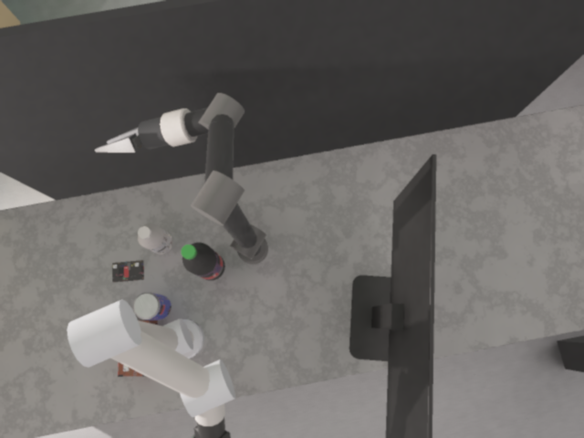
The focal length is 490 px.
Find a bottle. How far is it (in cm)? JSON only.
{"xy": [203, 261], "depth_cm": 112.0}
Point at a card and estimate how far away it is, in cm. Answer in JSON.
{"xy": [128, 271], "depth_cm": 133.9}
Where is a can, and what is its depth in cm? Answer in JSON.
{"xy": [151, 306], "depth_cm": 120.0}
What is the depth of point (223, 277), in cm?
133.5
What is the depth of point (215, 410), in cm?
94.1
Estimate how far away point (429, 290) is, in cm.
85.6
